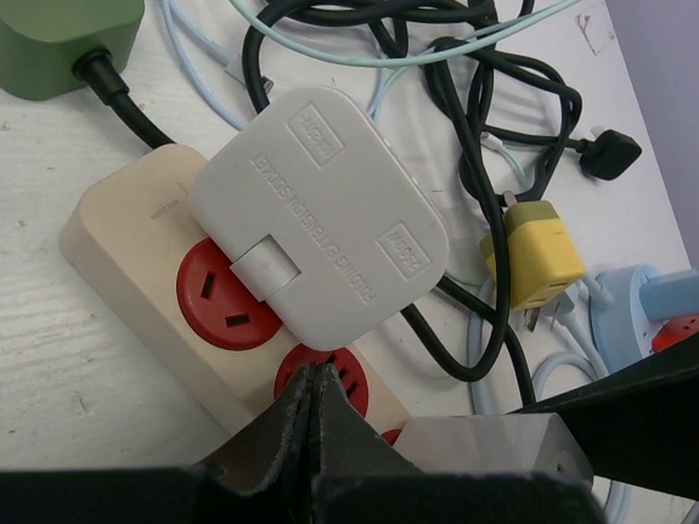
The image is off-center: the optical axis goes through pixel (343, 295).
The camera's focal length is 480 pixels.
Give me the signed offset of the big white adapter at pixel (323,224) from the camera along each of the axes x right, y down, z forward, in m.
[-0.005, -0.019, 0.124]
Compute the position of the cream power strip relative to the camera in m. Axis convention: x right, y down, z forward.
[-0.058, -0.018, 0.130]
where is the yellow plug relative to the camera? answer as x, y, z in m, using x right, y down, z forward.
[0.098, -0.015, 0.226]
